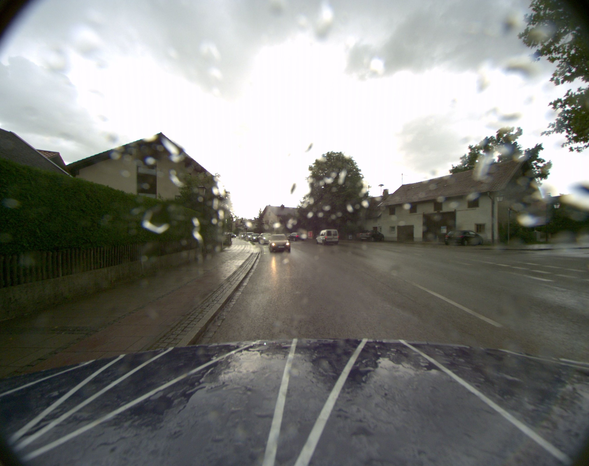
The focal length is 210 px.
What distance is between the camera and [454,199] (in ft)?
76.9

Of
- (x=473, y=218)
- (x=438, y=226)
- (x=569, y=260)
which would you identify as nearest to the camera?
(x=569, y=260)

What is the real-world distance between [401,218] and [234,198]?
76.4ft

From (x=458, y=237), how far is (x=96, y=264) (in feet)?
79.4

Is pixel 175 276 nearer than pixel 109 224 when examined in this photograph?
No

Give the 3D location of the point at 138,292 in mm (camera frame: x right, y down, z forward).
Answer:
(-4142, 1494, 5457)

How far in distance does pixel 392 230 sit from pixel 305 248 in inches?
657

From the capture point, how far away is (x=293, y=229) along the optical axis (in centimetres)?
4802

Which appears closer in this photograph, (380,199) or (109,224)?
(109,224)

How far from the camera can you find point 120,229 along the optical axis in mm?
5829

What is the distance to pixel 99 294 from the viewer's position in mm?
5093

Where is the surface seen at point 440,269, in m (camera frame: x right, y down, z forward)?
(6.03, 1.40, 8.64)

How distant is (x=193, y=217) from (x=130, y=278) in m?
5.31

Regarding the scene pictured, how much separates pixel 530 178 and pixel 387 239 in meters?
16.6

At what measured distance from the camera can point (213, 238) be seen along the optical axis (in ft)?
48.8

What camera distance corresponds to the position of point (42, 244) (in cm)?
389

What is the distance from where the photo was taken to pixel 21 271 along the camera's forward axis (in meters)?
3.62

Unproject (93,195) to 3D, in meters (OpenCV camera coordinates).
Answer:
(-4.98, -0.98, 5.10)

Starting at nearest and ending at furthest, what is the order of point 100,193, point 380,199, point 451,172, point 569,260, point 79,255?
point 79,255 < point 100,193 < point 569,260 < point 451,172 < point 380,199

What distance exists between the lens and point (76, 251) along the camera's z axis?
4562 mm

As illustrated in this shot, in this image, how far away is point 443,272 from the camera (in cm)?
788

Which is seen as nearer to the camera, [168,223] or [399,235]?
[168,223]

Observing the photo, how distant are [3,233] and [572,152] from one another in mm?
17431
